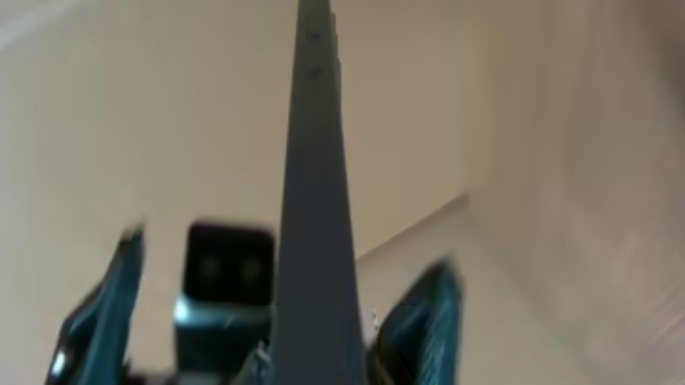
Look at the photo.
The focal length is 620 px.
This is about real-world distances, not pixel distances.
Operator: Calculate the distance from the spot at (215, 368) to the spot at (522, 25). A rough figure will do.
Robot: approx. 37 cm
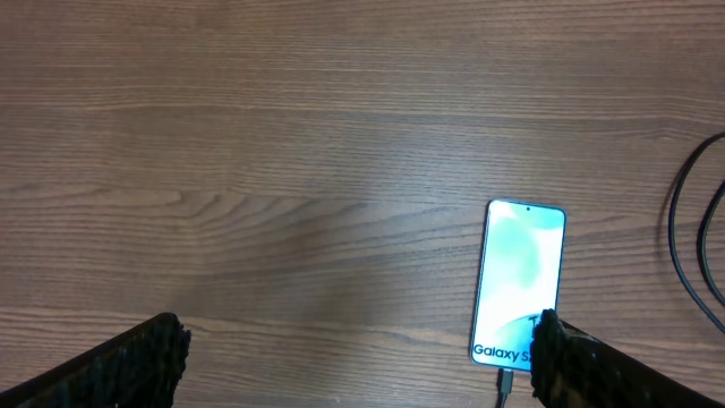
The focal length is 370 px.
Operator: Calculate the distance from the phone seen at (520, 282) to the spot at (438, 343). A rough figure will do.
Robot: approx. 10 cm
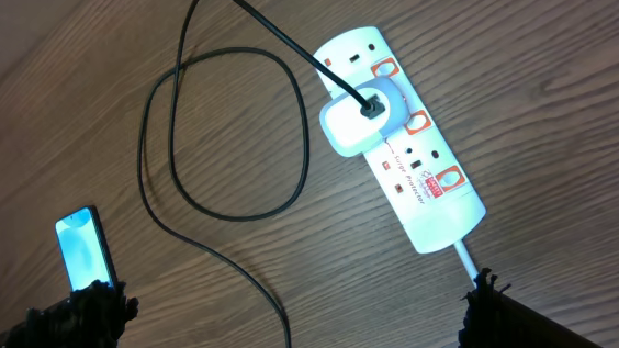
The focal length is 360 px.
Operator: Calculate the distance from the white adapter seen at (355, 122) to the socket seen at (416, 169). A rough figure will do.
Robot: approx. 7 cm
